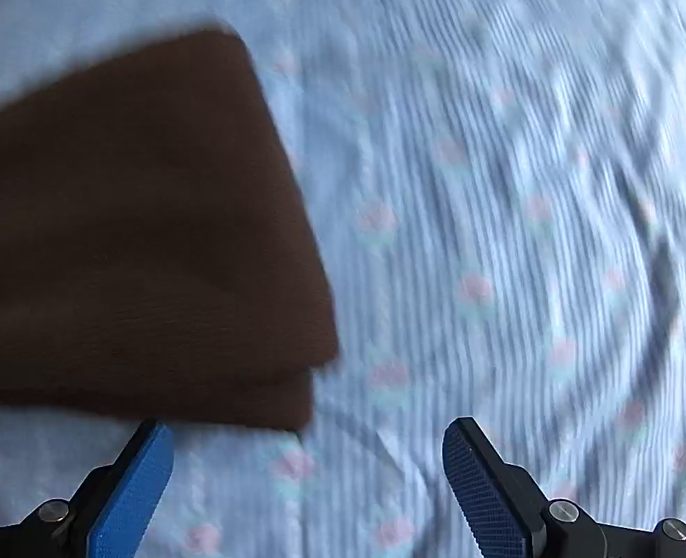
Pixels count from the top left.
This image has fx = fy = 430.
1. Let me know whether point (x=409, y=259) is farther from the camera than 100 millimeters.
Yep
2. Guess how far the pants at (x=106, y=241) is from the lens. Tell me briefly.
189 millimeters or so.
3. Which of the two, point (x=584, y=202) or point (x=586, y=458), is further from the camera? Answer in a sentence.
Point (x=584, y=202) is farther.
